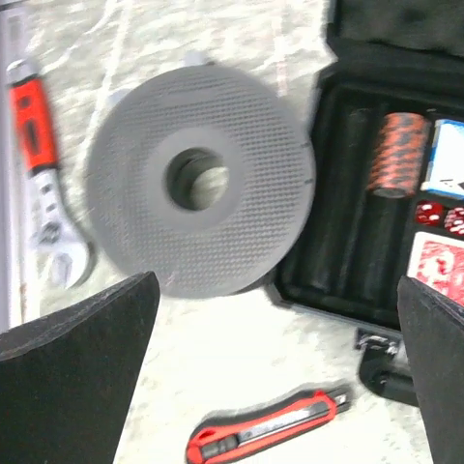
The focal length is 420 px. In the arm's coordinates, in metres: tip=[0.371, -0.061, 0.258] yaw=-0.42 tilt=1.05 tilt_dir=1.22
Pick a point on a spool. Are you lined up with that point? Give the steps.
Spool: pixel (252, 217)
Going straight down, the gripper lands at: (313, 294)
Offset right in the picture ≈ -0.048 m
Offset up in the picture ≈ 0.060 m
Picture right, in the arm's axes = (cos(yaw), sin(yaw)) = (cos(-0.42), sin(-0.42)) = (0.913, -0.408)
Picture up, in the arm's axes = (-sin(yaw), cos(yaw)) = (0.408, 0.913)
Move = offset right · picture right + offset up · picture up = -0.048 · (0.913, -0.408) + 0.060 · (0.408, 0.913) = (-0.019, 0.074) m
Goal = tip + move = (0.371, -0.061) + (-0.019, 0.074) = (0.352, 0.013) m
Length of the move = √((-0.019)² + 0.074²) = 0.076 m
Lined up (within 0.02 m)? 0.076 ≥ 0.02, so no
